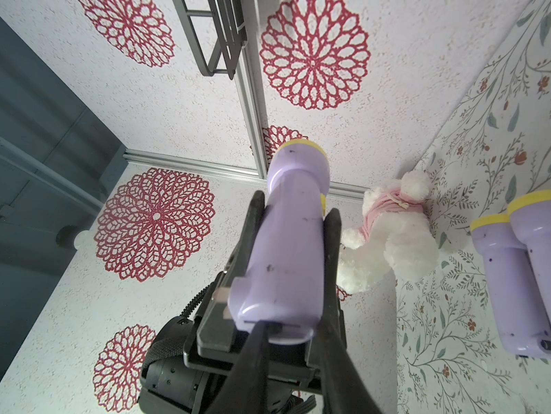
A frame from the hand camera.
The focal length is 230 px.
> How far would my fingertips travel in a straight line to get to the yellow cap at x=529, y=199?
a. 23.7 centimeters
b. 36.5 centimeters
a.
